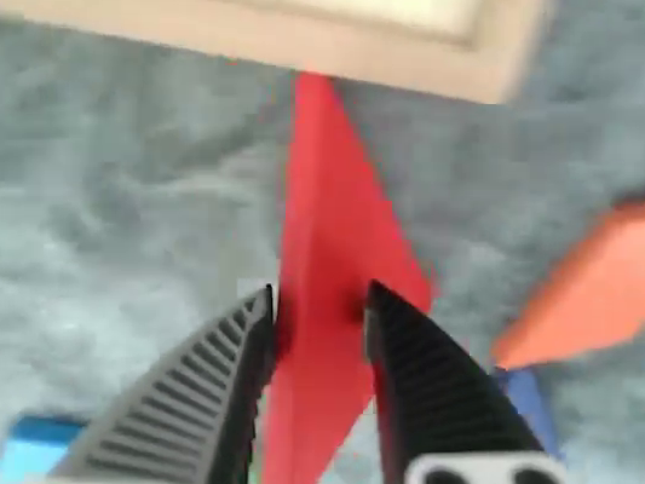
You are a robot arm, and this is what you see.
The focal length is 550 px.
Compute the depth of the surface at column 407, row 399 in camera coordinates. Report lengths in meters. It's about 0.09m away.
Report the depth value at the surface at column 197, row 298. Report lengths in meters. 0.14m.
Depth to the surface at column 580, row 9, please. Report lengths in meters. The surface at column 580, row 9 sits about 0.11m away.
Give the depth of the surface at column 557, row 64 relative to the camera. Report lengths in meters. Depth: 0.12m.
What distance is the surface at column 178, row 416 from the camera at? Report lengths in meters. Around 0.09m.
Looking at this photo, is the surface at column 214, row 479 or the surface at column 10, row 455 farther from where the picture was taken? The more distant is the surface at column 10, row 455.
